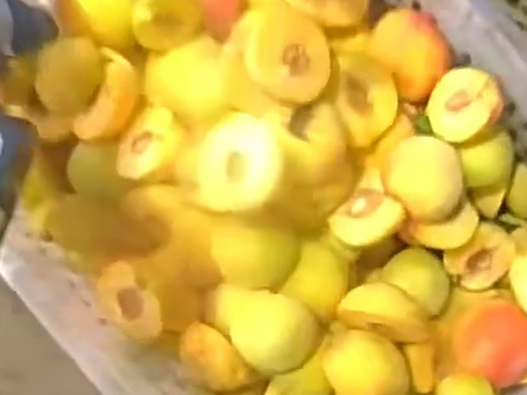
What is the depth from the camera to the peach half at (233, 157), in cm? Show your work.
Edge pixels: (239, 113), (239, 213)
True size parallel to the image plane ≈ 6.6 cm
Size in pixels = 213 - 113 = 100 px
Focal length ≈ 760 px
Depth = focal length × true size / size in pixels = 760 × 6.6 / 100 = 50.2 cm
